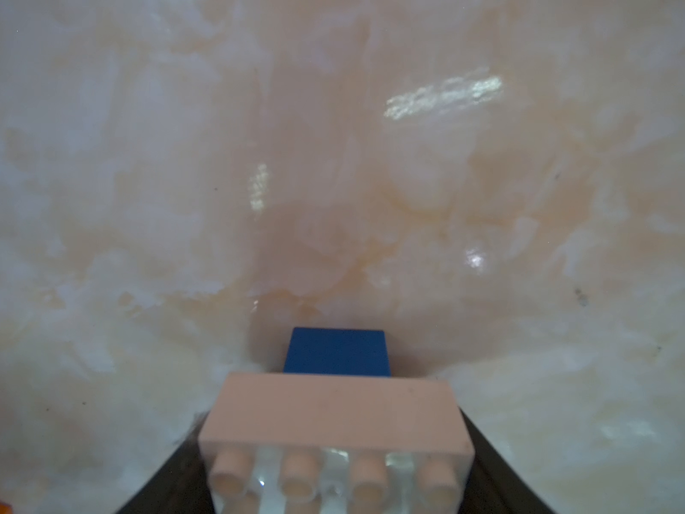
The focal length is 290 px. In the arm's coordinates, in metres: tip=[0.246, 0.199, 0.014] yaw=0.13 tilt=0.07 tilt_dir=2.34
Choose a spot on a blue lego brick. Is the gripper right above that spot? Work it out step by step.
Blue lego brick: at (321, 343)
Where the gripper would land: (330, 391)
Offset right in the image ≈ -0.003 m
Offset up in the image ≈ 0.025 m
Image right, in the arm's axes = (cos(yaw), sin(yaw)) = (cos(0.13), sin(0.13)) = (0.992, 0.130)
Image up, in the arm's axes = (-sin(yaw), cos(yaw)) = (-0.130, 0.992)
Move = offset right · image right + offset up · image up = -0.003 · (0.992, 0.130) + 0.025 · (-0.130, 0.992) = (-0.006, 0.024) m
Target = tip + move = (0.246, 0.199) + (-0.006, 0.024) = (0.240, 0.223) m
Length of the move = √((-0.006)² + 0.024²) = 0.025 m
Lined up (within 0.02 m)? 0.025 ≥ 0.02, so no
